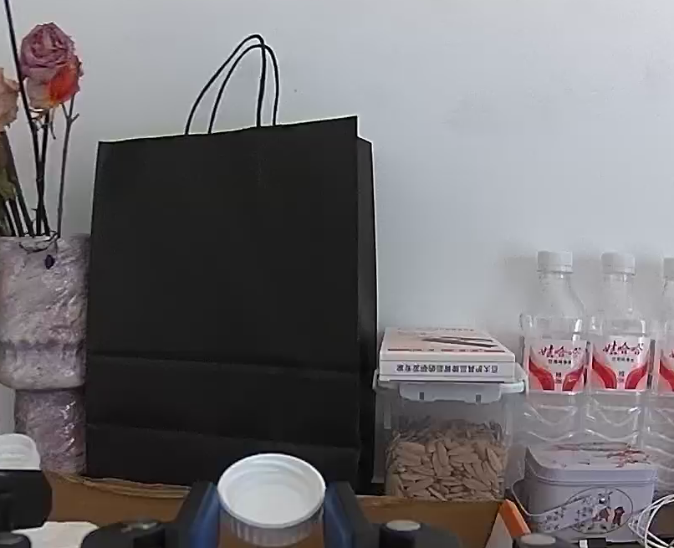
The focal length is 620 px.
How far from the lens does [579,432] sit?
51.2cm

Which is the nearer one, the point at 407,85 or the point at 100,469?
the point at 100,469

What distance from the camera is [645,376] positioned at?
0.51m

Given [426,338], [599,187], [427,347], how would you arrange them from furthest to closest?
[599,187]
[426,338]
[427,347]

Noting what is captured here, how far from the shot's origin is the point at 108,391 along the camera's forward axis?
0.53 meters

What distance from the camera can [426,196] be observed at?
23.40 inches

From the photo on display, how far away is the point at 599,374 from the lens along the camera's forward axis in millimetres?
512

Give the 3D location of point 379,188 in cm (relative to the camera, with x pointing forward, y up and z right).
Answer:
(60.1, 8.3, 4.1)

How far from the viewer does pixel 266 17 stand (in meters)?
0.63

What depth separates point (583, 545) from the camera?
16.47 inches

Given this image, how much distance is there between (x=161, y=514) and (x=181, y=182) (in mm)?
288

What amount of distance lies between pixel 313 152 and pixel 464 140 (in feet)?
0.57

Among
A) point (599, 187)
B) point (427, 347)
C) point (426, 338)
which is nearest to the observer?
point (427, 347)

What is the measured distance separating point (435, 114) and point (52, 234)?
38.4 cm

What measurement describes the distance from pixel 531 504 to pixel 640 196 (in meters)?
0.31

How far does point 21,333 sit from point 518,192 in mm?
491

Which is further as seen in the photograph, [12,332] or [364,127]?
[364,127]

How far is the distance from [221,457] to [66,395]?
174 mm

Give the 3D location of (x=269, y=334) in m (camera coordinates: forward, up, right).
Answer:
(0.502, -0.049, -0.055)

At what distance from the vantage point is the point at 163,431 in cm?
52.0

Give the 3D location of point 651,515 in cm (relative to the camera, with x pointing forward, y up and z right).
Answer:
(43.8, -18.8, 26.4)

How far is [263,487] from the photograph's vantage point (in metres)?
0.13

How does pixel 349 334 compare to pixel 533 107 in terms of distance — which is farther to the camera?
pixel 533 107
